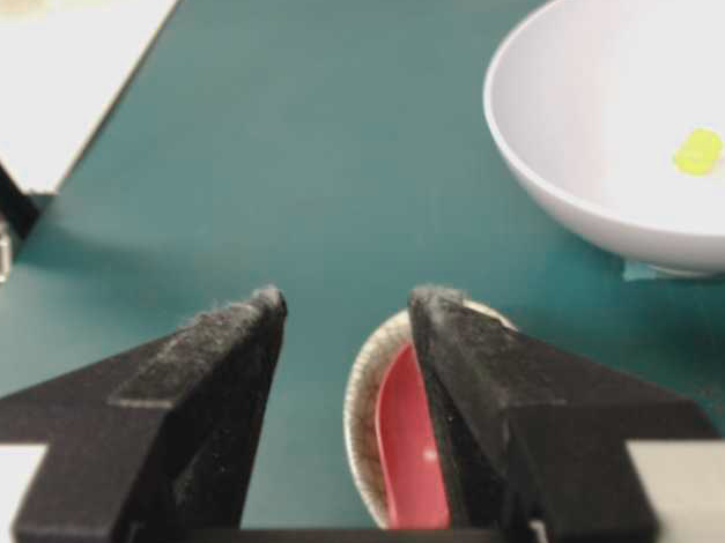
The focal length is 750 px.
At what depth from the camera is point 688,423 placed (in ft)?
0.267

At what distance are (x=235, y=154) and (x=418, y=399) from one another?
0.675 feet

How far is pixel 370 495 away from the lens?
0.232 m

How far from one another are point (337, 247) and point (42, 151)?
0.217m

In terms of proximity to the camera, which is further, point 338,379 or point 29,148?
point 29,148

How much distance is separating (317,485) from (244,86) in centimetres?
26.4

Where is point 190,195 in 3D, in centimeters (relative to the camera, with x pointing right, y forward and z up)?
(-8.9, 38.7, 3.9)

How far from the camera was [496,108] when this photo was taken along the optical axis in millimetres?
264

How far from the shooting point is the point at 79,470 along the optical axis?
74 mm

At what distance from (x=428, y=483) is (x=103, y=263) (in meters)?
0.213

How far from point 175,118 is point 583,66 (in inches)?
9.37

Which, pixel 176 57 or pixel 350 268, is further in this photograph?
pixel 176 57

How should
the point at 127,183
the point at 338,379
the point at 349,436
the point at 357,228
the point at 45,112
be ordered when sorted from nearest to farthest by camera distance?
the point at 349,436, the point at 338,379, the point at 357,228, the point at 127,183, the point at 45,112

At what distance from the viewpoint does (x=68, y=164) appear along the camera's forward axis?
431 millimetres

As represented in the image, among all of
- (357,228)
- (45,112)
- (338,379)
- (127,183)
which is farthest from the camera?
(45,112)

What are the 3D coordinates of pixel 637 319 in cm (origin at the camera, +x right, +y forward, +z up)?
(10.2, 28.0, -1.8)

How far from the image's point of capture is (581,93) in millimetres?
308

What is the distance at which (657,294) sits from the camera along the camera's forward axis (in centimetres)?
28.5

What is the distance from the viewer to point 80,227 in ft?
1.280

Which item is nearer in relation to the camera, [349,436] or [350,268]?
[349,436]

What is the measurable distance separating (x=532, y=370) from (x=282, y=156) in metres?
0.308

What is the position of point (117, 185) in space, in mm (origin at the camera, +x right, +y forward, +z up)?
(-133, 407, 47)

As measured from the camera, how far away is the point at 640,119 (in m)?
0.314
